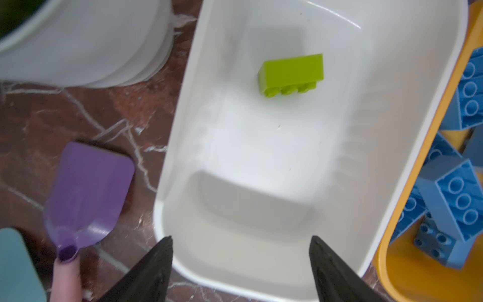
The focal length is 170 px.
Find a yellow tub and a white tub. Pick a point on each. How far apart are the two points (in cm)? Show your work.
Yellow tub: pixel (415, 278), depth ~ 16.5 cm
White tub: pixel (282, 169), depth ~ 17.9 cm
Difference across the image ~ 16.0 cm
Depth difference = 17.9 - 16.5 = 1.4 cm
Distance = sqrt(difference across the image**2 + depth difference**2) = sqrt(16.0**2 + 1.4**2) = 16.1 cm
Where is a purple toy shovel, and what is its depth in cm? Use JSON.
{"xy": [86, 198], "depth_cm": 15.7}
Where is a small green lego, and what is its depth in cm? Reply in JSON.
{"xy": [285, 76], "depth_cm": 13.7}
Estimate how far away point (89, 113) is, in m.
0.17
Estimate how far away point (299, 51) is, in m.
0.16
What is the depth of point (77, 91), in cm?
16.3
